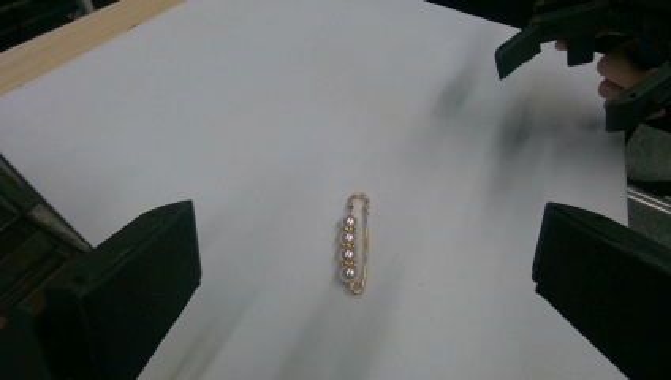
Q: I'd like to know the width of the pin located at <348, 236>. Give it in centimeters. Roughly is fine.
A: 2 centimeters
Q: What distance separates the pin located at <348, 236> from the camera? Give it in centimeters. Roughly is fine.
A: 23 centimeters
